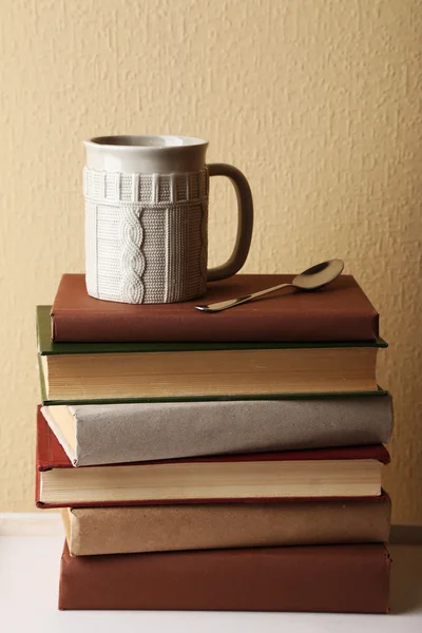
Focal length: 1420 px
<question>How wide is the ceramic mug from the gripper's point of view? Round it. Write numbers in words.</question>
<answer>Ten centimetres</answer>
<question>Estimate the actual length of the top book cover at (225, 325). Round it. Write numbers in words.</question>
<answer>Nineteen centimetres</answer>
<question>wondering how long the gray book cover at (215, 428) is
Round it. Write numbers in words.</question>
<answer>Twenty centimetres</answer>
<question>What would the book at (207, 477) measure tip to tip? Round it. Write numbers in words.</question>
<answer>Twenty-one centimetres</answer>
